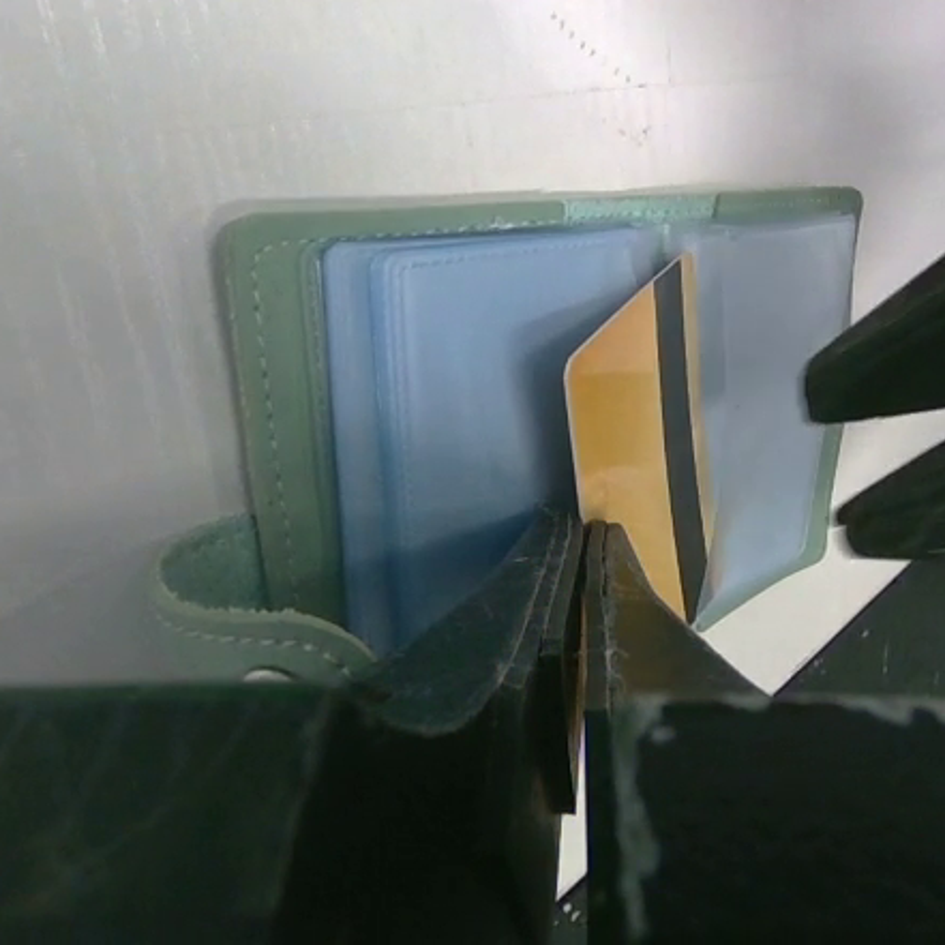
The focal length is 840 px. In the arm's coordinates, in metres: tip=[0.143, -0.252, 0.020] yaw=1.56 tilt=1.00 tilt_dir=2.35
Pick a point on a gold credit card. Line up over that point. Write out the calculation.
Gold credit card: pixel (633, 378)
Going straight down, the gripper lands at: (538, 509)
Gap right in the image ~ 0.016 m
Gap up in the image ~ 0.024 m
Image right, in the arm's axes = (cos(yaw), sin(yaw)) = (cos(1.56), sin(1.56)) = (0.011, 1.000)
Image up, in the arm's axes = (-sin(yaw), cos(yaw)) = (-1.000, 0.011)
Move = gap right * image right + gap up * image up = 0.016 * (0.011, 1.000) + 0.024 * (-1.000, 0.011) = (-0.024, 0.016) m
New position = tip + move = (0.143, -0.252) + (-0.024, 0.016) = (0.119, -0.236) m
Length of the move = sqrt((-0.024)**2 + 0.016**2) = 0.029 m
Lined up before moving (within 0.02 m)? 0.029 >= 0.02, so no
